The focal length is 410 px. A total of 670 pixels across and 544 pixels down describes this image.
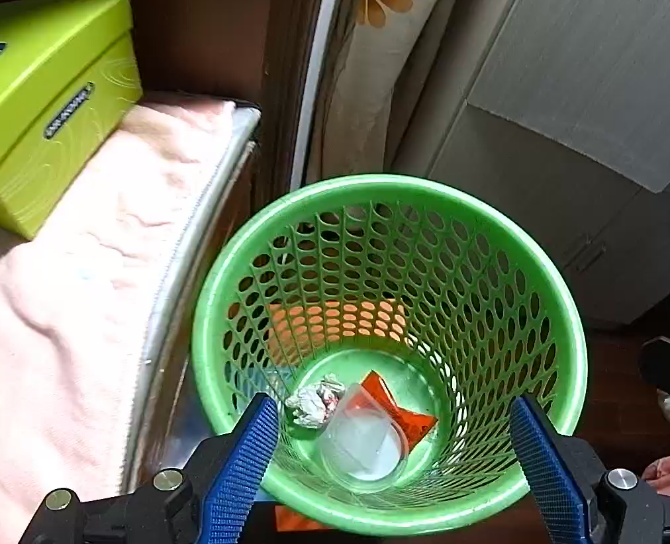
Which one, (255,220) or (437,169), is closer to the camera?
(255,220)

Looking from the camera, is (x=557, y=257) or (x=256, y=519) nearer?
(x=256, y=519)

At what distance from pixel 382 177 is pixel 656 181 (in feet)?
1.60

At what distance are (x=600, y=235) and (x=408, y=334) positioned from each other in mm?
452

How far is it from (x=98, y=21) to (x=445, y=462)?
456mm

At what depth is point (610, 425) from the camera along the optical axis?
781mm

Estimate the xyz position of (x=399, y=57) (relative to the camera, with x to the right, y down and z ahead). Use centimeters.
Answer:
(8.6, -31.9, 53.9)

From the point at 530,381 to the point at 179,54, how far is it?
371 millimetres

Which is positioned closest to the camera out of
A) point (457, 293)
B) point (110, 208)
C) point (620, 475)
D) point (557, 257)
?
point (620, 475)

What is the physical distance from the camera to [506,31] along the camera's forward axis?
0.39 meters

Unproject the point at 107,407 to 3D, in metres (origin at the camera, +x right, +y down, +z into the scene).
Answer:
(-0.105, 0.058, 0.157)

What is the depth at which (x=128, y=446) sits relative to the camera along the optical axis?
0.506 feet

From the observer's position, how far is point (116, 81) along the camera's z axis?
0.22 meters

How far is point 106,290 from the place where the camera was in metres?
0.19

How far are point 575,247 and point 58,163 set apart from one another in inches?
30.63

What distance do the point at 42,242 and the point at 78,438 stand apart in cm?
12.0

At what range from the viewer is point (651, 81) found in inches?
14.36

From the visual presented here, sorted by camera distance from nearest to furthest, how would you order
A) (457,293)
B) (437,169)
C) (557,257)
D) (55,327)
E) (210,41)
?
1. (55,327)
2. (210,41)
3. (457,293)
4. (437,169)
5. (557,257)

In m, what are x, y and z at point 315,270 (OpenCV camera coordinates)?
(-0.018, -0.002, 0.375)

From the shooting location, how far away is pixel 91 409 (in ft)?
0.51

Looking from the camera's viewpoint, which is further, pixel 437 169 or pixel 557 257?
pixel 557 257

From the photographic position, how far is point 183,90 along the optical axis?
0.932 feet

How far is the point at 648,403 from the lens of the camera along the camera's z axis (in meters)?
0.82
